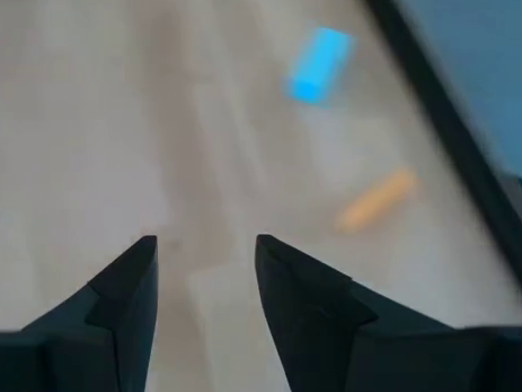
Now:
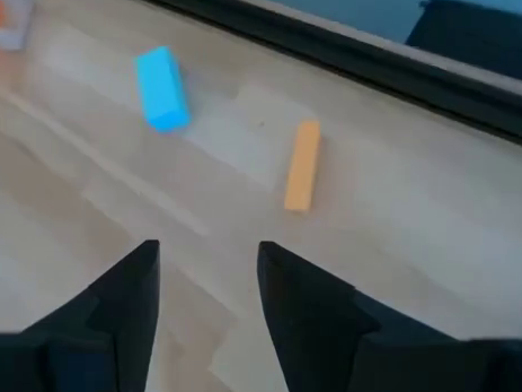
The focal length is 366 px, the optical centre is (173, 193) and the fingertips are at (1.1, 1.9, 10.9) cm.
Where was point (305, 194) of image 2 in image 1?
[362, 221]
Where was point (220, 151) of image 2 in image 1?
[320, 144]
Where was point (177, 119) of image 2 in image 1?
[309, 94]
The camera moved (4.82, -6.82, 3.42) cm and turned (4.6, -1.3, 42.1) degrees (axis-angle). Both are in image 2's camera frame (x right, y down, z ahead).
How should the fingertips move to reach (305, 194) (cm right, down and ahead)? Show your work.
Match in image 1: (362, 221)
Lens distortion: small
Without the rotation = (362, 221) rotated by (-4.6, 1.3, -42.1) degrees = (351, 110)
Parallax in y = 110 - 194 = -84 px
Pixels from centre = 110 - 193 = -83 px
Depth = (focal length * move down - pixels from centre * move ahead) / parallax = (366 * (-6.82) - (-83) * 3.42) / (-84) = (-2496.12 - (-283.86)) / (-84) = -2212.26 / (-84) = 26.3 cm
Right of the camera = (x - centre x) * depth / focal length = (305 - 173) * 26.3 / 366 = 9.5 cm
Down from the camera = (y - centre y) * depth / focal length = (194 - 193) * 26.3 / 366 = 0.1 cm
Offset = (right, down, depth) - fingertips = (9.5, 0.1, 26.3) - (1.1, 1.9, 10.9) = (8.4, -1.8, 15.4) cm
Between the fingers? no
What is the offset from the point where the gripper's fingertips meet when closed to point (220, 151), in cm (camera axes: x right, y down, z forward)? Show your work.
Match in image 1: (320, 144)
Lens distortion: small
Without the rotation = (320, 144) rotated by (-4.6, 1.3, -42.1) degrees = (266, 83)
Parallax in y = 83 - 151 = -68 px
Pixels from centre = 83 - 193 = -110 px
Depth = (focal length * move down - pixels from centre * move ahead) / parallax = (366 * (-6.82) - (-110) * 3.42) / (-68) = (-2496.12 - (-376.2)) / (-68) = -2119.92 / (-68) = 31.2 cm
Right of the camera = (x - centre x) * depth / focal length = (220 - 173) * 31.2 / 366 = 4.0 cm
Down from the camera = (y - centre y) * depth / focal length = (151 - 193) * 31.2 / 366 = -3.6 cm
Offset = (right, down, depth) - fingertips = (4.0, -3.6, 31.2) - (1.1, 1.9, 10.9) = (2.9, -5.5, 20.3) cm
Between the fingers? no
